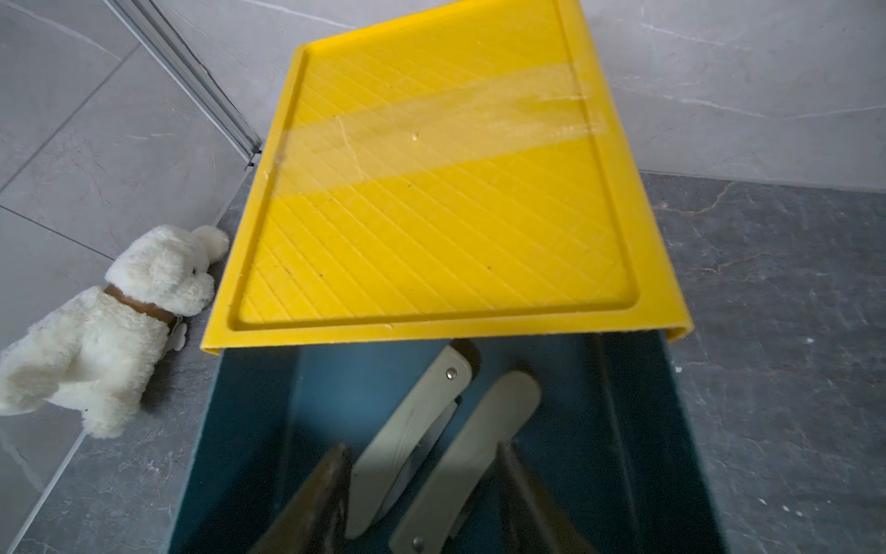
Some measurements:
Operator: my fingertips and the drawer located at (647, 431), less than 20 cm apart? Return a boolean.
Robot: True
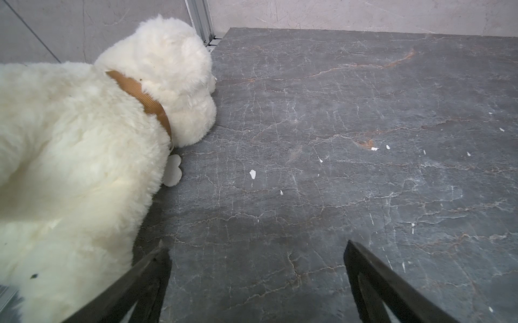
Operator: my fingertips and the white plush toy located at (84, 153), less than 5 cm apart? Return a boolean.
Robot: False
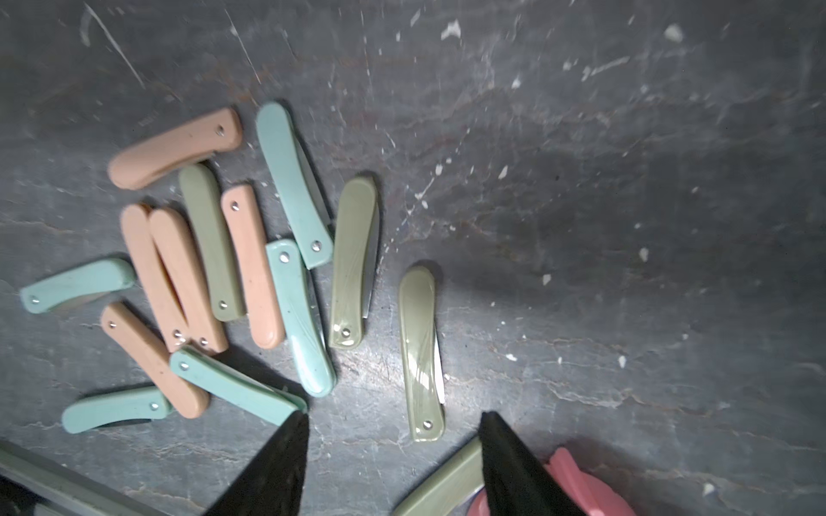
Operator: my fingertips and the lone olive-handled knife, less than 19 cm apart? Return a boolean.
Robot: True
